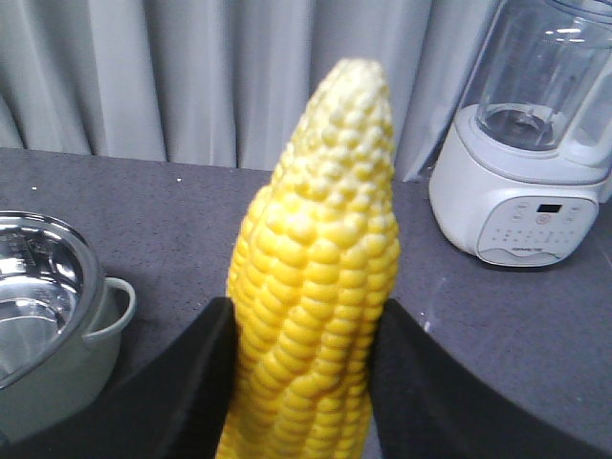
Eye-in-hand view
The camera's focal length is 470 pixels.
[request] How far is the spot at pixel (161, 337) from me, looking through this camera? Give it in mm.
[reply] Its depth is about 554 millimeters.
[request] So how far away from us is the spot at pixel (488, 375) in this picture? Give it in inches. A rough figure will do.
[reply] Around 21 inches.
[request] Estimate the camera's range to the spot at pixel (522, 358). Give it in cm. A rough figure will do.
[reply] The camera is 57 centimeters from the spot at pixel (522, 358).
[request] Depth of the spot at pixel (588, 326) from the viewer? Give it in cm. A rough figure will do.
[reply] Somewhere near 61 centimeters.
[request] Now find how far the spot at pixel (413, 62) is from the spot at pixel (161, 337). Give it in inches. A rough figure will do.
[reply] 20 inches or so.
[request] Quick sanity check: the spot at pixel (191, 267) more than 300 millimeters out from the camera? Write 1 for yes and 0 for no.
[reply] 1
